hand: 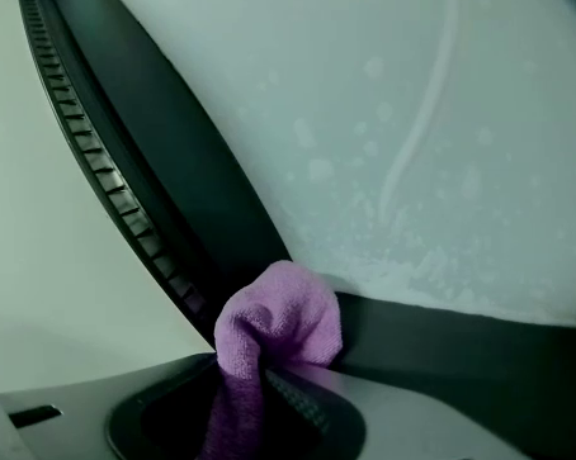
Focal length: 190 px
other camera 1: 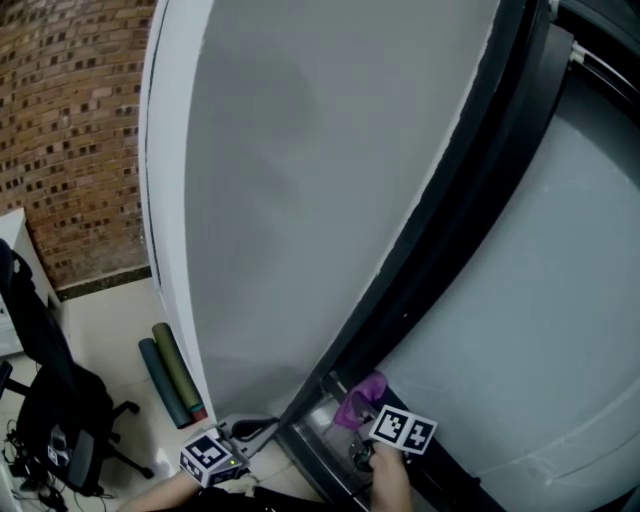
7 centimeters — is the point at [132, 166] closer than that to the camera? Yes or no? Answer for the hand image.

No.

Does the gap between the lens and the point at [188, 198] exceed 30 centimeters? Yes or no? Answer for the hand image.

No.

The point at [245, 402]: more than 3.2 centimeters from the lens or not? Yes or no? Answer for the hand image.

Yes.

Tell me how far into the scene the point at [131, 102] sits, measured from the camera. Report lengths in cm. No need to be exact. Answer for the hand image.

10

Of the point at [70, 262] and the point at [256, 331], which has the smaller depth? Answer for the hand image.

point at [256, 331]

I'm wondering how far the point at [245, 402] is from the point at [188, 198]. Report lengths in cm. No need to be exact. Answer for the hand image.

13

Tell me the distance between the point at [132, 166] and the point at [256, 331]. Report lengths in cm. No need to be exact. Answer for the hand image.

13

